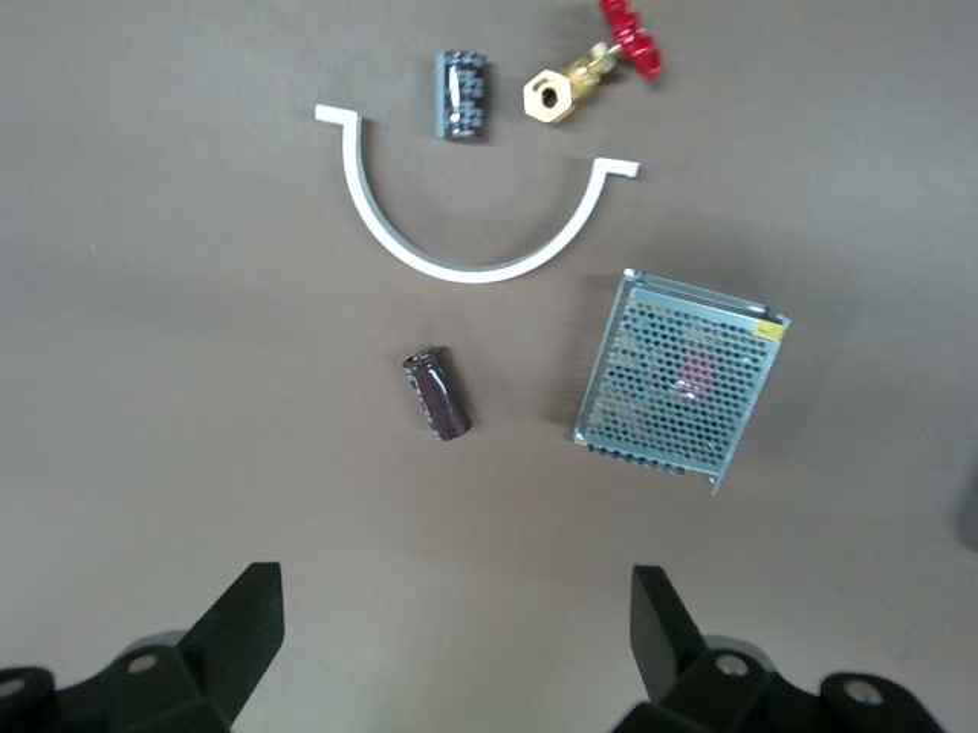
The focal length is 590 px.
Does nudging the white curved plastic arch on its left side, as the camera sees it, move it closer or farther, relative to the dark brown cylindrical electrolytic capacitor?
farther
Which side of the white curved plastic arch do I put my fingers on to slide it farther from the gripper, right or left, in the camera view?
left
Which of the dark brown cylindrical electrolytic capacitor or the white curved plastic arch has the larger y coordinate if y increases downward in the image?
the dark brown cylindrical electrolytic capacitor
